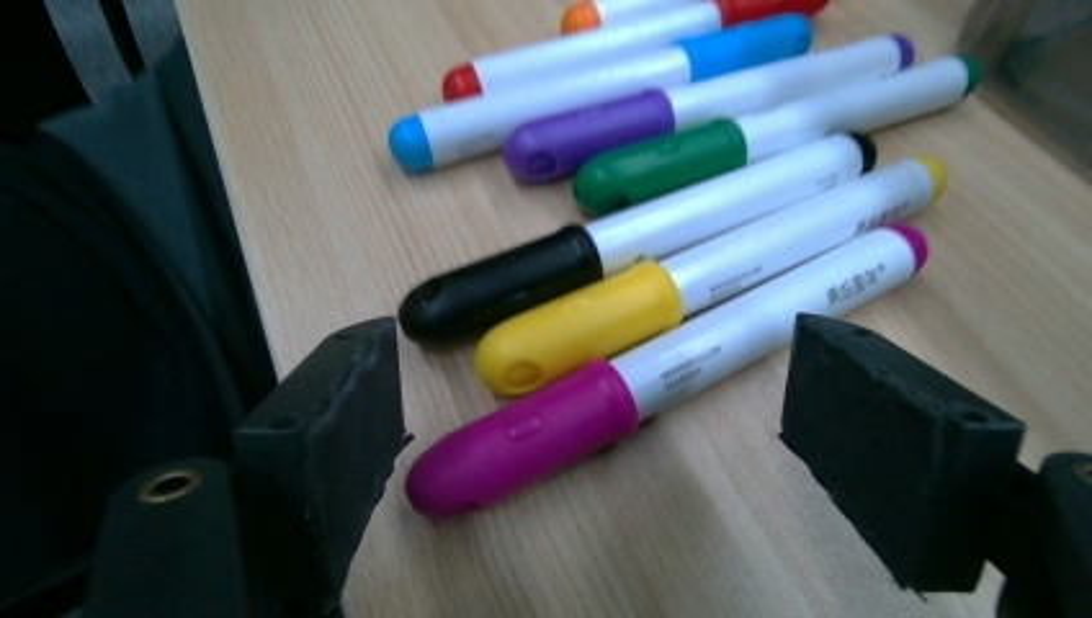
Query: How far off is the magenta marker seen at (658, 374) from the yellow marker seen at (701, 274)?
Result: Best guess: 0.028 meters.
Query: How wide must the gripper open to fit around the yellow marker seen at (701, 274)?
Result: Close to 0.014 meters.
